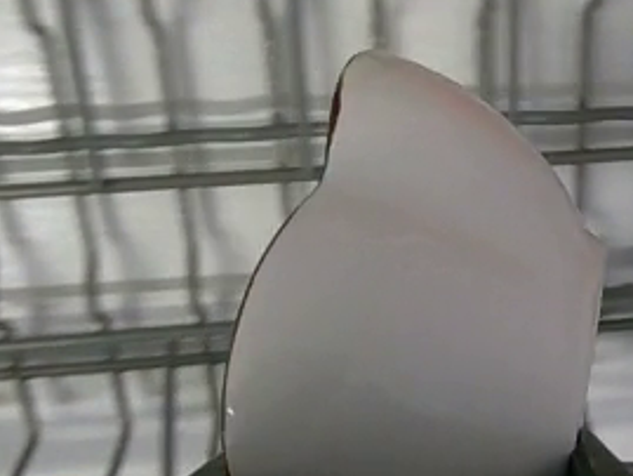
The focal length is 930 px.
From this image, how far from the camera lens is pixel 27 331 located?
29.7cm

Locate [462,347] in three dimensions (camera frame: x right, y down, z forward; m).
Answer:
(0.019, 0.015, 0.122)

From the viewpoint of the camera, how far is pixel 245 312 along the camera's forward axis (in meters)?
0.119

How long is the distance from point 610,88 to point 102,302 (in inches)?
6.46

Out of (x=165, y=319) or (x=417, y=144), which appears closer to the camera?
(x=417, y=144)

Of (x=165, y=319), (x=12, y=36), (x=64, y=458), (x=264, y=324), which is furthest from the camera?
(x=64, y=458)

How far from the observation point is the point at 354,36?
0.258 meters

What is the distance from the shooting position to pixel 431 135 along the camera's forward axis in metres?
0.132

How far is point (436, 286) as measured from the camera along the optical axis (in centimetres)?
12.2

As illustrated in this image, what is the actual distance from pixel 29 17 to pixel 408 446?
18.3 centimetres

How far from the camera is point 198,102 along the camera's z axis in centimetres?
26.7

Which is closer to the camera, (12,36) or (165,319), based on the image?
(12,36)

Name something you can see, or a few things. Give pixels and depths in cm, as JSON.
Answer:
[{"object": "pale bowl", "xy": [422, 340], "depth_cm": 12.1}]

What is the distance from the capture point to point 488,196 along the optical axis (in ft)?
0.426

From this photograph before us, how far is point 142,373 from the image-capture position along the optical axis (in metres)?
0.300

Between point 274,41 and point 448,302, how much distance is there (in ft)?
0.503

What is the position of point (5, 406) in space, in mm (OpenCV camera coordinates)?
(-99, 55, 309)

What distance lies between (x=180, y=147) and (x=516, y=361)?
0.166m
